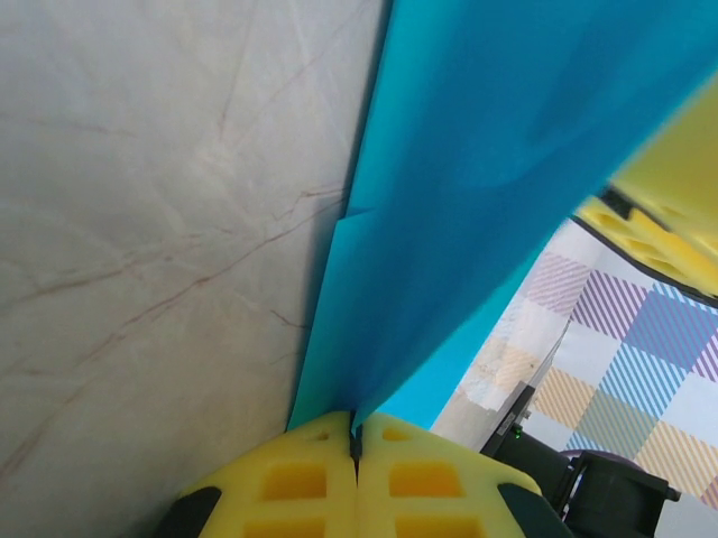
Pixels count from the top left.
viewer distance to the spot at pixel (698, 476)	61.9 centimetres
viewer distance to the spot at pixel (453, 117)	6.3 centimetres
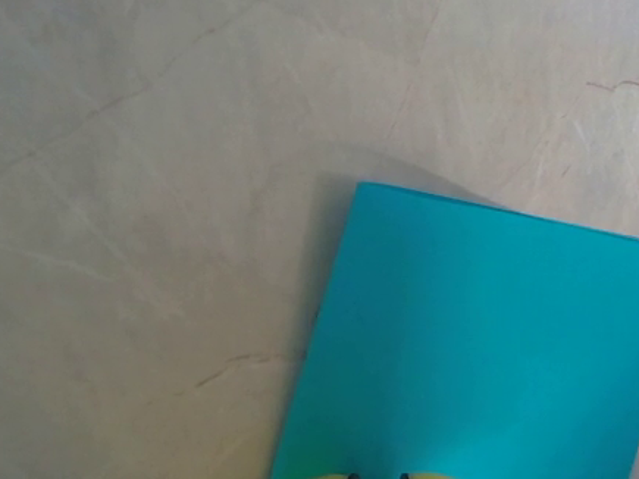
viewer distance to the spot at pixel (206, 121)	6.6 centimetres
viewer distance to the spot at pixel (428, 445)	9.5 centimetres
